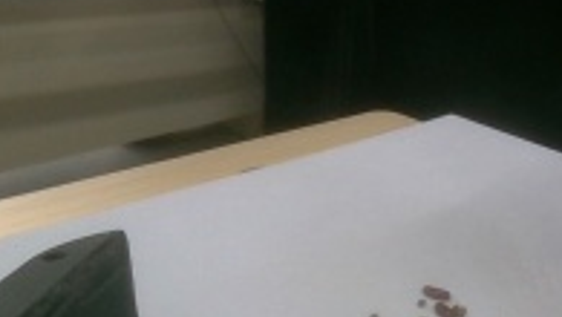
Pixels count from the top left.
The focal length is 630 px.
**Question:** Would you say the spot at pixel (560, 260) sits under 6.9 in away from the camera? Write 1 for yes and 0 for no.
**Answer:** 0

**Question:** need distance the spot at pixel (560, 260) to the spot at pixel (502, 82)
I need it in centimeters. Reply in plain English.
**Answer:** Going straight from the spot at pixel (560, 260) to the spot at pixel (502, 82) covers 77.6 cm.

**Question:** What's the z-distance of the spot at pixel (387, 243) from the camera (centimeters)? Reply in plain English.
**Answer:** From where the picture was taken, the spot at pixel (387, 243) is about 42.7 cm away.

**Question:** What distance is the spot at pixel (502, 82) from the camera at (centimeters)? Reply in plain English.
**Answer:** The spot at pixel (502, 82) is at a depth of 112.1 cm.

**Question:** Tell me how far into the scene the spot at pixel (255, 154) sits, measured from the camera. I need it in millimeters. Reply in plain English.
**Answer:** In camera coordinates, the spot at pixel (255, 154) has a depth of 623 mm.

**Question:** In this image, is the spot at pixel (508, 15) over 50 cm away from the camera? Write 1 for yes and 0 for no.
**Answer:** 1

